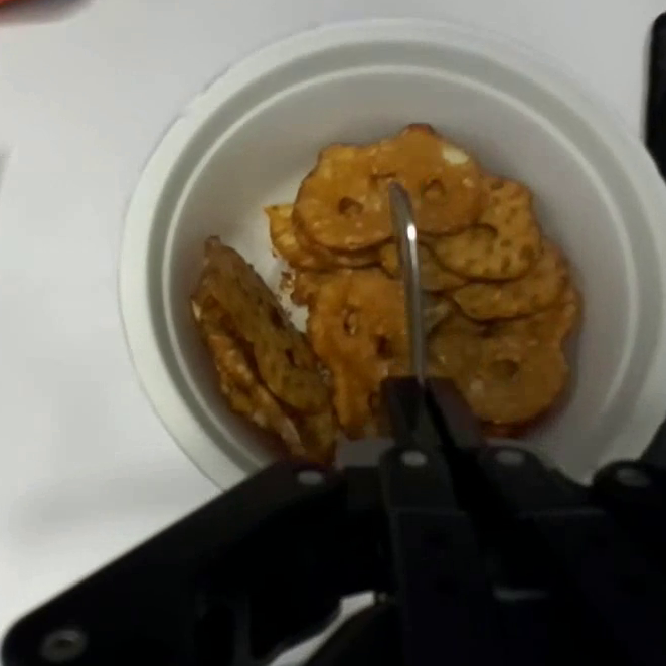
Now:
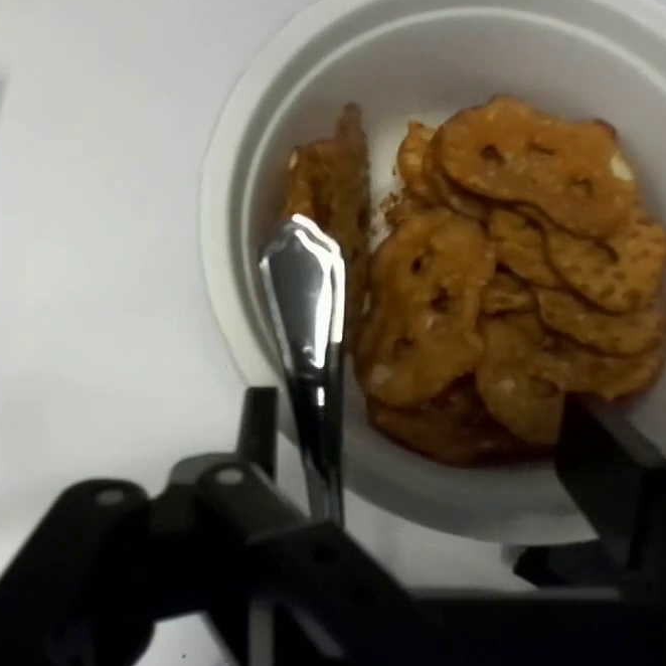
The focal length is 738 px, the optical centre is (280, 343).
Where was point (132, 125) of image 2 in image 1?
[123, 195]
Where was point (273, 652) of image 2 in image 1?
on the gripper
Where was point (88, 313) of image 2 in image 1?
[81, 374]
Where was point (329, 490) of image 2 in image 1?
hidden
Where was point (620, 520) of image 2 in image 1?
on the gripper
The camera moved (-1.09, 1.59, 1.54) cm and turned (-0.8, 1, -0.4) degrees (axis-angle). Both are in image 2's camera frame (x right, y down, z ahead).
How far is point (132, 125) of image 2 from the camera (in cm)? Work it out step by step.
In image 1: (123, 195)
Lens distortion: small
Corrected for the turn = (123, 195) rotated by (0.8, -1, 0.4) degrees = (110, 183)
Shift in y = 183 - 125 = 58 px
Pixels from centre = 183 - 343 = -160 px
Depth = (focal length × move down - pixels from centre × move ahead) / shift = (738 × 1.59 - (-160) × 1.54) / 58 = (1173.42 - (-246.4)) / 58 = 1419.82 / 58 = 24.5 cm
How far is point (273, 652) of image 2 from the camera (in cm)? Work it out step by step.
In image 1: it moves with the camera, so can't triangulate
Depth ≈ 10.3 cm
